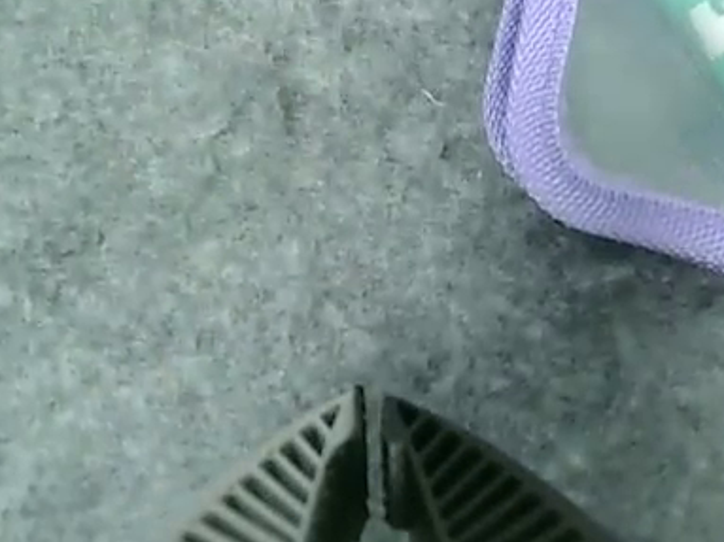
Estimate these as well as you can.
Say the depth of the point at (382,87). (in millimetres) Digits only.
175
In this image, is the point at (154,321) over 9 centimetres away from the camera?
yes
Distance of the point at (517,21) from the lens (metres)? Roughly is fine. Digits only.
0.18
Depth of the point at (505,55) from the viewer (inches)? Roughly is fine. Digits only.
7
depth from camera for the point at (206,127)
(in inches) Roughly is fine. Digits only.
7
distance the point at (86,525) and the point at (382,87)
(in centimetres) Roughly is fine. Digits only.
10
